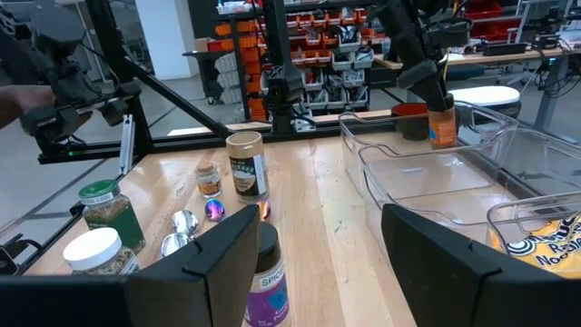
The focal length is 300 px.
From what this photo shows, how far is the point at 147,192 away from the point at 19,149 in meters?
4.169

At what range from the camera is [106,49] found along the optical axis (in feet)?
2.106

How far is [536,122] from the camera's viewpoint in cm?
276.0

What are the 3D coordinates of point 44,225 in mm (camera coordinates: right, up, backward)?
(-1672, -411, -1955)

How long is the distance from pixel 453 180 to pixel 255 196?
34.6 centimetres

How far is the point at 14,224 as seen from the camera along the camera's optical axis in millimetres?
1984

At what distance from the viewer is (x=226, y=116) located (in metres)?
3.268

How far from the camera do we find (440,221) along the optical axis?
41.5cm

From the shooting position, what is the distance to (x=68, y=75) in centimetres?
41.0

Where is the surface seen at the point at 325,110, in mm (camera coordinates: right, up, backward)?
(266, 438, -2356)

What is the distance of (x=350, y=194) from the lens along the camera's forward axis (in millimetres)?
501

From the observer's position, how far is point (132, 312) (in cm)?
3.6

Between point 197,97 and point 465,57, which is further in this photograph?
point 197,97

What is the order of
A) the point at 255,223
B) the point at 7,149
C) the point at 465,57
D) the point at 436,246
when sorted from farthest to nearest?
the point at 7,149 → the point at 465,57 → the point at 255,223 → the point at 436,246

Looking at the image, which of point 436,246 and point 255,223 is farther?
point 255,223

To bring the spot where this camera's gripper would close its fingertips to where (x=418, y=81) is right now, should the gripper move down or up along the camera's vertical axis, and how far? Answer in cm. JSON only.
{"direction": "up", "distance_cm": 15.6}

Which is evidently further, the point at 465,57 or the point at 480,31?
the point at 480,31

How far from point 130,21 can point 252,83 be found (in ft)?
11.952

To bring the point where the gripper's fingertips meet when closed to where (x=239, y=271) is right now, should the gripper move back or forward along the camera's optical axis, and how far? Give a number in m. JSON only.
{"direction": "back", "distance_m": 0.030}

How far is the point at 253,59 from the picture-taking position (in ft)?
8.552

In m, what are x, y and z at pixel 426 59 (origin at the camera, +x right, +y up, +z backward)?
(0.223, 0.176, -0.485)

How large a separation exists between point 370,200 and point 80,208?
0.515 metres

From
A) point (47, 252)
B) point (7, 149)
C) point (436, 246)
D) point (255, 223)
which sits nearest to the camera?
point (436, 246)

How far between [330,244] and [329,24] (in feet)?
6.988

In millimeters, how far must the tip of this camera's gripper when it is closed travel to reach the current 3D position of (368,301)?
248

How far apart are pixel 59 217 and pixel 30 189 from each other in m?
0.774

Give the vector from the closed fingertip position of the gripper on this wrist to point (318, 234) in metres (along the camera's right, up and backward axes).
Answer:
(0.026, -0.080, -0.306)
